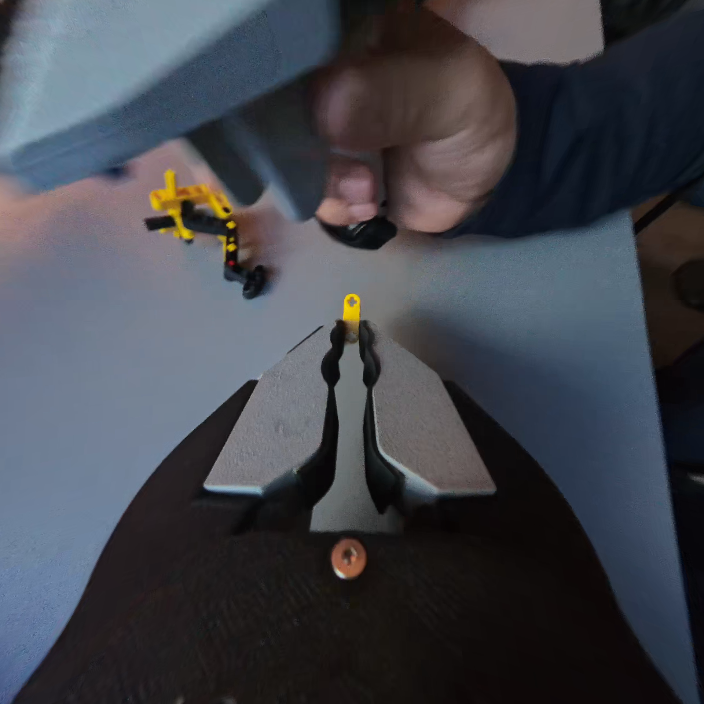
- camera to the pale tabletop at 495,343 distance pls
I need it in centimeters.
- 19.2 centimeters
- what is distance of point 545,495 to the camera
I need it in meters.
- 0.063 meters
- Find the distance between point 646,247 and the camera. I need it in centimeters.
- 131.6 centimeters
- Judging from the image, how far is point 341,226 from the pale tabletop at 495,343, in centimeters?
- 12.1 centimeters
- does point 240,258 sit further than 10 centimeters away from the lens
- yep
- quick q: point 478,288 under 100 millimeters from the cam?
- nope
